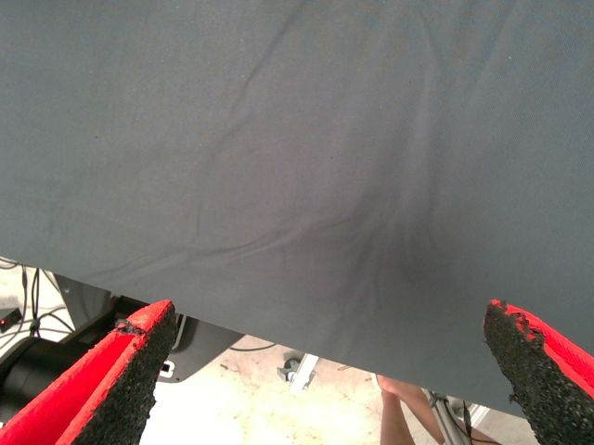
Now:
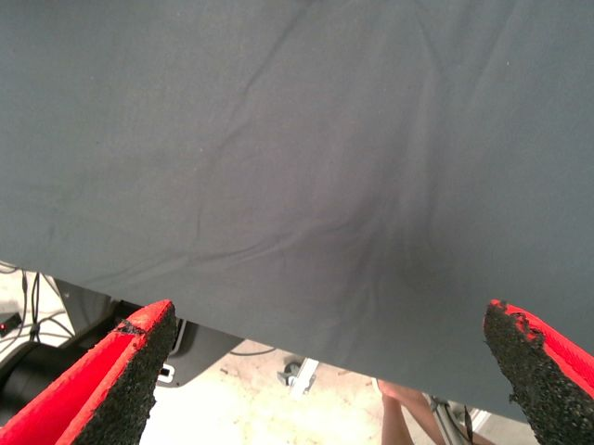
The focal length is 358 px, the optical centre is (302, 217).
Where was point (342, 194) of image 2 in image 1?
[343, 189]
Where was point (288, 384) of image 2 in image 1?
[287, 379]
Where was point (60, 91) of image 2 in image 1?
[59, 85]
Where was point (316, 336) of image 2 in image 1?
[316, 332]
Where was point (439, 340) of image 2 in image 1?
[439, 336]
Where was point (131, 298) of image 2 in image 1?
[131, 293]
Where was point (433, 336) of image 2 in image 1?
[433, 331]
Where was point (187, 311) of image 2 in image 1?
[186, 306]
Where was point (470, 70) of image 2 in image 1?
[471, 65]
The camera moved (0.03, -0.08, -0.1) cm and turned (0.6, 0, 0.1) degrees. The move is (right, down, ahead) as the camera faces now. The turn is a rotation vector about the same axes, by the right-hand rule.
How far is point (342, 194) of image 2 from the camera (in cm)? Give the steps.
Match in image 1: (343, 189)
Lens distortion: small
Without the rotation = (343, 189) rotated by (-0.6, 0, -0.1) degrees = (343, 193)
Disparity in x = 343 - 342 = 1 px, too small to triangulate
Estimated depth ~ 28.9 cm
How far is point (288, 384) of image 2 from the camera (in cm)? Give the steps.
Match in image 1: (287, 379)
Lens distortion: small
Without the rotation = (287, 379) rotated by (-0.6, 0, -0.1) degrees = (287, 384)
Disparity in x = 287 - 288 = -1 px, too small to triangulate
Estimated depth ~ 143.2 cm
